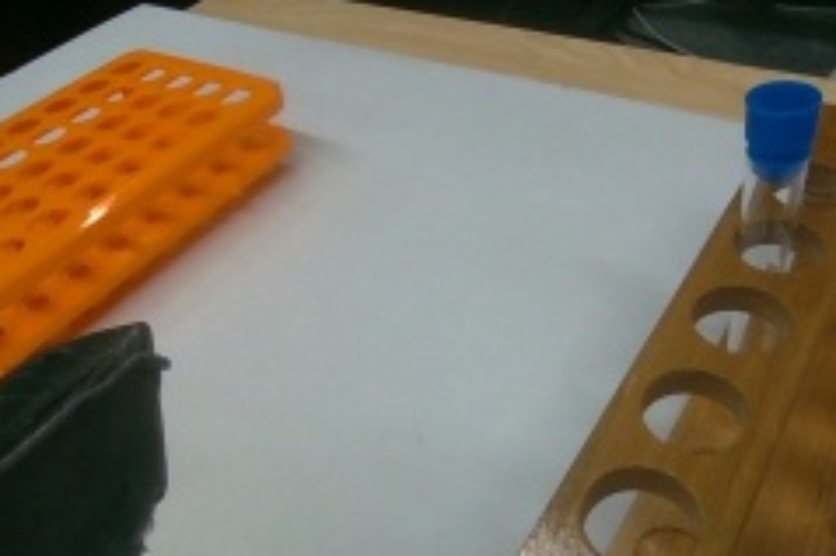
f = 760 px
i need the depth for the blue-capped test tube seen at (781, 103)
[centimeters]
17.0 cm
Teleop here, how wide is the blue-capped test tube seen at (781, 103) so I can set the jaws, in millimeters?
14 mm
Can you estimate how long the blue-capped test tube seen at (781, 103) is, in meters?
0.047 m
